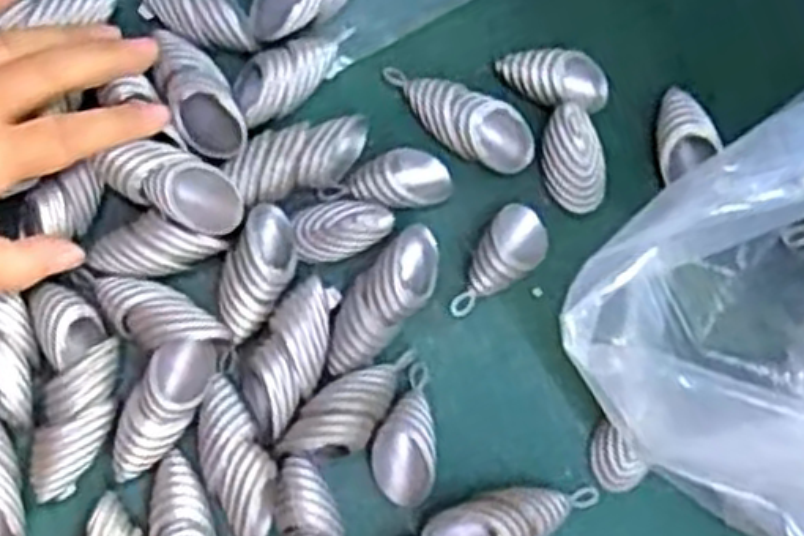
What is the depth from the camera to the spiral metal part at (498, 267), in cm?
44.5
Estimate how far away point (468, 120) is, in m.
0.445
